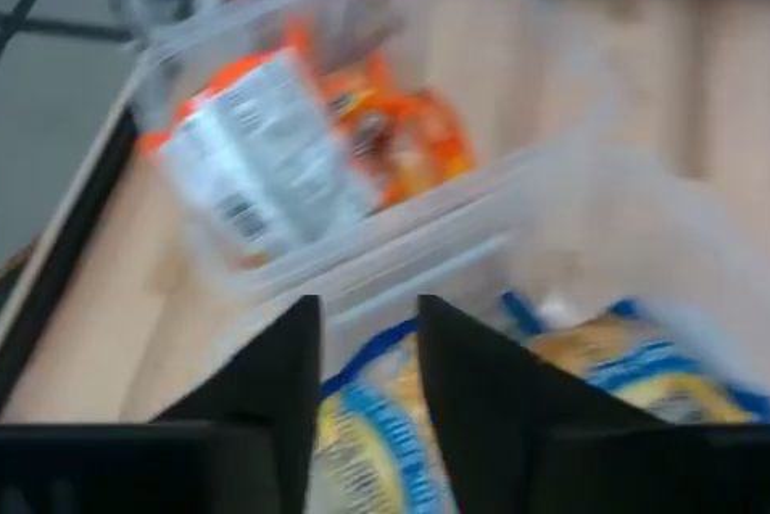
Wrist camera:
Input: how far is the blue-and-yellow noodle packet at (616, 352) in front of gripper along the direction its pointing
a. 21.0 cm b. 34.3 cm c. 12.9 cm d. 56.1 cm
Output: c
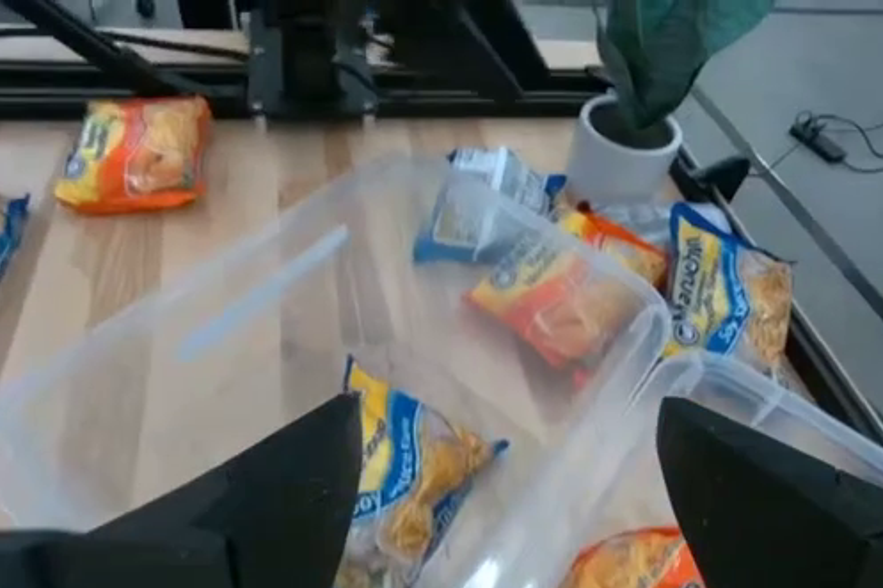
Input: how far is the small potted green plant in front of gripper along the direction its pointing
a. 38.4 cm b. 21.7 cm
Output: a
